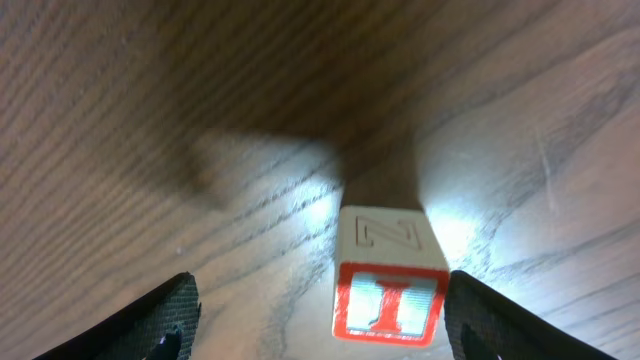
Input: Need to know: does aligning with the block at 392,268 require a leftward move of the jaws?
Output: No.
